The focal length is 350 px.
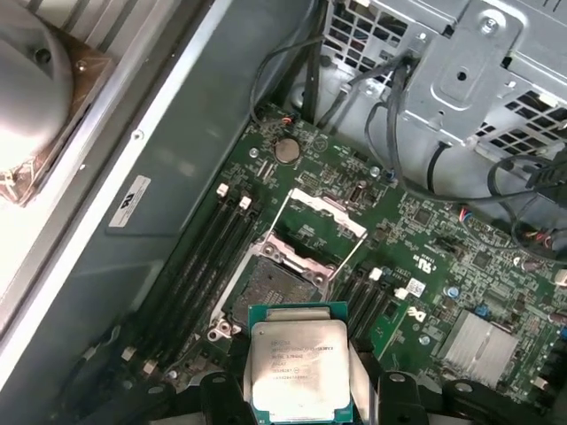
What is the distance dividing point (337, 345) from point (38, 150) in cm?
30.9

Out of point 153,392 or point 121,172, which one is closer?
point 153,392

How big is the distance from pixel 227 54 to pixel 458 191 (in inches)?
8.69

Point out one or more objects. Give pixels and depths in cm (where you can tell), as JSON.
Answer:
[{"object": "green circuit board", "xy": [442, 265], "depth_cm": 28.3}, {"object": "thin silver-framed cpu cover", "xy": [330, 205]}, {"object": "small flat square grey-topped cpu", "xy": [301, 363], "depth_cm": 15.4}]

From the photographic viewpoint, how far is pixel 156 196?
8.21 inches

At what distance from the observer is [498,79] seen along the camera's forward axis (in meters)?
0.208

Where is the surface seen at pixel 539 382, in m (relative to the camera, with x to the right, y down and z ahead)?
(0.204, 0.132, 0.275)

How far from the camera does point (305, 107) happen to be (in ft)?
0.990

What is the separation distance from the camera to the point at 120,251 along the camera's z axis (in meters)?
0.202

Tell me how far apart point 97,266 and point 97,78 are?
21.1cm

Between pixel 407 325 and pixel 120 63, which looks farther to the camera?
pixel 120 63

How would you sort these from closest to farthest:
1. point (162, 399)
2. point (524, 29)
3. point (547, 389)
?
point (162, 399), point (524, 29), point (547, 389)

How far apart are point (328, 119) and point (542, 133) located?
158mm

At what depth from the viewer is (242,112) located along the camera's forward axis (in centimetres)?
27.3

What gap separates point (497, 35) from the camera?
21.0 cm

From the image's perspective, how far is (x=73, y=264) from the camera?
0.465 feet

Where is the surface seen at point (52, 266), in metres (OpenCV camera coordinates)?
(-0.092, 0.020, 0.141)

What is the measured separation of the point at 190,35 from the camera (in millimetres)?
145
